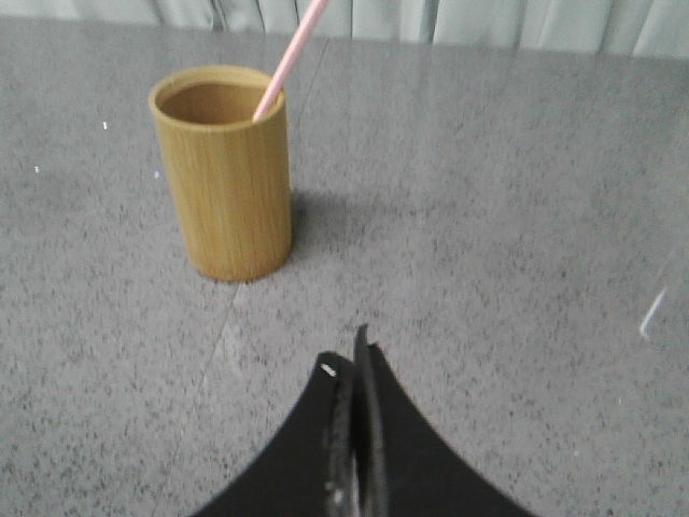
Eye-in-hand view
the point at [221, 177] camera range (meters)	0.32
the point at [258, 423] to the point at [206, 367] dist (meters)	0.05
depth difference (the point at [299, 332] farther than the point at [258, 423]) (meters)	0.05
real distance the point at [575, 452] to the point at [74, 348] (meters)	0.31
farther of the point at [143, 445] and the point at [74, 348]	point at [74, 348]
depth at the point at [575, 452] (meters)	0.30
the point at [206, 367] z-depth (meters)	0.33
